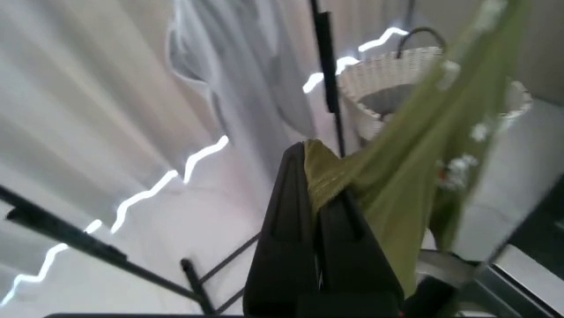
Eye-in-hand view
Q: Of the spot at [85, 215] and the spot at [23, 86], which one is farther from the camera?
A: the spot at [85, 215]
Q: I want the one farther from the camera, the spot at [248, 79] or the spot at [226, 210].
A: the spot at [226, 210]
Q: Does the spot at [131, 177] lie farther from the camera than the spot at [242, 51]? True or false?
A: true
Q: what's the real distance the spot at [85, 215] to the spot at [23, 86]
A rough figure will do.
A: about 0.6 m
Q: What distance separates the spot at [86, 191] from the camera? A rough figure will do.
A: about 1.3 m
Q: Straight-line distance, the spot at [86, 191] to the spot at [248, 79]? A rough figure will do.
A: about 1.2 m
